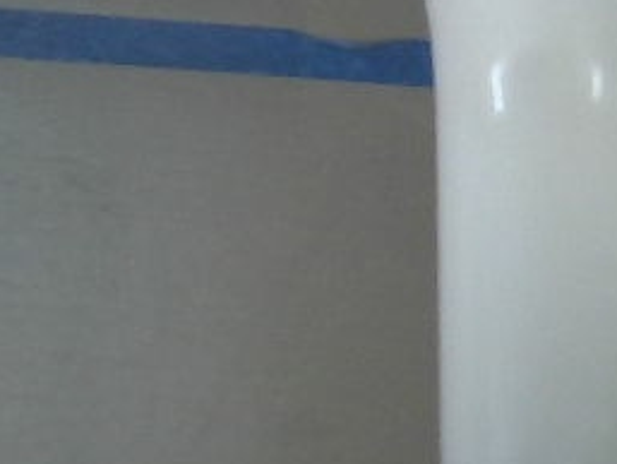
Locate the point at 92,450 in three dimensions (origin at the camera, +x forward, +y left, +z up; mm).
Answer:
(274, 51, -52)

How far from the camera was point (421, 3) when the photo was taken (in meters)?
0.23

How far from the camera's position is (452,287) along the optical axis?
124mm

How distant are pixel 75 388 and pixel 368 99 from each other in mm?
98

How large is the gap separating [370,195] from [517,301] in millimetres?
127

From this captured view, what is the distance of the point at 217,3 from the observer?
0.23m

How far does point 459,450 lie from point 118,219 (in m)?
0.14

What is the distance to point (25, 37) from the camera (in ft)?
0.78

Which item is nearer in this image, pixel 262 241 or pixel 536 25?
pixel 536 25

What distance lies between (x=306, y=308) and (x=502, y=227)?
139mm

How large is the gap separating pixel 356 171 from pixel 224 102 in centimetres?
3.2

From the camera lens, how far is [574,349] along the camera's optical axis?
0.12 metres

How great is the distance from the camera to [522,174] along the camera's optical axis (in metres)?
0.12

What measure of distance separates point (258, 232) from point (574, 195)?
0.14m

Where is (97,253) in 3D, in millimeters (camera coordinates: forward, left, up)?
(256, 46, -5)

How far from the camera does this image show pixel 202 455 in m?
0.27

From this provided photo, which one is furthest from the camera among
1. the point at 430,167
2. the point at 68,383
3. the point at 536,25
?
the point at 68,383

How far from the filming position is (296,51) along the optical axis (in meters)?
0.23

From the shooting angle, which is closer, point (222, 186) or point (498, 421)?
point (498, 421)

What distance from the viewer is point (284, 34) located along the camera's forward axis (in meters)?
0.23

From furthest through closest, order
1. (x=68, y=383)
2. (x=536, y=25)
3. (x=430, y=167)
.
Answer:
(x=68, y=383)
(x=430, y=167)
(x=536, y=25)

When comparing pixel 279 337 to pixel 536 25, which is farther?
pixel 279 337

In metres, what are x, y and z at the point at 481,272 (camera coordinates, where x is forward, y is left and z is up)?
(0.121, -0.019, -0.004)
